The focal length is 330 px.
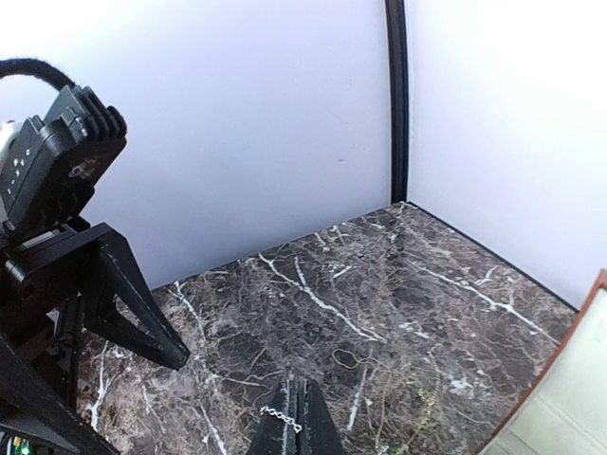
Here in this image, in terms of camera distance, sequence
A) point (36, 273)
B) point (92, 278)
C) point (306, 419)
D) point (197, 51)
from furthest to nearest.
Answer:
point (197, 51)
point (92, 278)
point (36, 273)
point (306, 419)

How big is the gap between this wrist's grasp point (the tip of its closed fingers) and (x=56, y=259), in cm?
12.3

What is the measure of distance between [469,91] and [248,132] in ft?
1.316

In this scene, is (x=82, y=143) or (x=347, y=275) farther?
(x=347, y=275)

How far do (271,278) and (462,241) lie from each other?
0.357m

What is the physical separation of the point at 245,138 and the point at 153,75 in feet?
0.636

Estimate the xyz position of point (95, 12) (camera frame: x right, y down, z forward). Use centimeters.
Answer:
(-29.4, -31.8, 34.3)

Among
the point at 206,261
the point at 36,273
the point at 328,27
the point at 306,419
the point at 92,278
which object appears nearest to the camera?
the point at 306,419

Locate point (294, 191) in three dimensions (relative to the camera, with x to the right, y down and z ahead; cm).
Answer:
(-0.1, -7.4, 64.0)

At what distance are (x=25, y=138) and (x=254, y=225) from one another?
22.02 inches

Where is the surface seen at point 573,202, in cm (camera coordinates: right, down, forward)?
(41.4, -3.9, 36.0)

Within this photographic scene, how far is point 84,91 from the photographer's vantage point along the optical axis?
9.0 centimetres

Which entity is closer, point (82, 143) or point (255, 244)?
point (82, 143)

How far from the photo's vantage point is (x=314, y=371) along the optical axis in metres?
0.372

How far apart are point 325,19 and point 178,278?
22.20 inches

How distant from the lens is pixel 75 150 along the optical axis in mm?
82

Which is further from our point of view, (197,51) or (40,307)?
(197,51)

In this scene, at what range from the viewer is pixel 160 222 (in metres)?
0.543

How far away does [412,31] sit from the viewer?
1.781 ft

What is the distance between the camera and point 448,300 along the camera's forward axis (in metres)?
0.439

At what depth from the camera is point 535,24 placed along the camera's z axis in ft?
1.030

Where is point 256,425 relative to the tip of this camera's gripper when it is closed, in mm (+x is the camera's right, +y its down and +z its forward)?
(-43, 167, 222)

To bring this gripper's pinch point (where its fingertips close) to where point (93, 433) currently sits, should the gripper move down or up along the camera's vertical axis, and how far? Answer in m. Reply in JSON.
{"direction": "down", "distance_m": 0.026}

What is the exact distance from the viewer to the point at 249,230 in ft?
2.079

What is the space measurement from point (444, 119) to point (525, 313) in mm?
382

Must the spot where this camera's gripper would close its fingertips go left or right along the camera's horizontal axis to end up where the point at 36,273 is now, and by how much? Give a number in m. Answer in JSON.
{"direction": "left", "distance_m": 0.115}

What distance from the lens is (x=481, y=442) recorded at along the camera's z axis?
0.253 m
